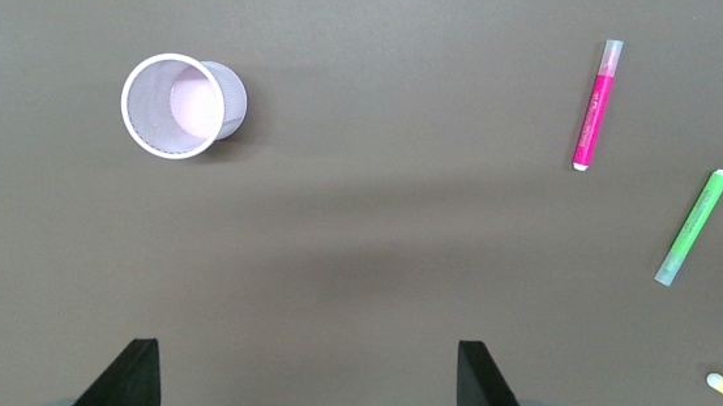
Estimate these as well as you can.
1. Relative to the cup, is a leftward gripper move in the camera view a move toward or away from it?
Toward.
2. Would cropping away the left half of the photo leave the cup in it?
No.
